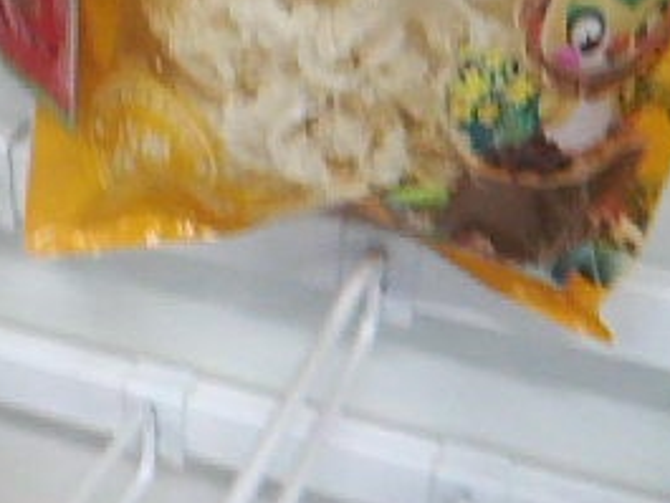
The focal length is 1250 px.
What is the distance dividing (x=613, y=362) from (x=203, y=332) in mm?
153

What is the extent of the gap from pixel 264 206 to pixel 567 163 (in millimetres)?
86

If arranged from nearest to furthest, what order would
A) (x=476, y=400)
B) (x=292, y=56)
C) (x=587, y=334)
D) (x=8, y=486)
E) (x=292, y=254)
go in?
(x=292, y=56), (x=587, y=334), (x=292, y=254), (x=476, y=400), (x=8, y=486)

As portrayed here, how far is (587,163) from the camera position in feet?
1.154

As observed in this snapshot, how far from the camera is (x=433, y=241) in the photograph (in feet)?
1.206

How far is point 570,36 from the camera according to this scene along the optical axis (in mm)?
323

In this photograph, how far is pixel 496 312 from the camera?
41.8 centimetres

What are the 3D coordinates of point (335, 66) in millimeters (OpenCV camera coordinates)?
(0, -48, 328)

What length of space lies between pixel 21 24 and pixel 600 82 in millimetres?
157

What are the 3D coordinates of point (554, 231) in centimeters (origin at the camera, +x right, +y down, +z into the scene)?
(6.2, -0.5, 36.4)

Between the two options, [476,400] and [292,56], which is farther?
[476,400]

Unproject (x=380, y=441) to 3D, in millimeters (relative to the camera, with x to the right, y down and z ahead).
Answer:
(17, 72, 476)

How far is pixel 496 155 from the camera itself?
0.340 meters

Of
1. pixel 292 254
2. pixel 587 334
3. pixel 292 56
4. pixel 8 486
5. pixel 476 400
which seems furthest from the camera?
pixel 8 486

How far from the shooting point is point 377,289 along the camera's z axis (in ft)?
1.377

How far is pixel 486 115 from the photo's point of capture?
0.333 meters

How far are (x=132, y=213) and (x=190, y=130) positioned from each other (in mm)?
50

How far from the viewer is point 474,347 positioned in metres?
0.459

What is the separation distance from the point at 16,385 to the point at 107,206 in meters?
0.161

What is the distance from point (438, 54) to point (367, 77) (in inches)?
0.75

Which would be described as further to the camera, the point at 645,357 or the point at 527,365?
the point at 527,365

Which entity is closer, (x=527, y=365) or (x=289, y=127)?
(x=289, y=127)

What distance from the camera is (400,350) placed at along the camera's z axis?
0.469 m
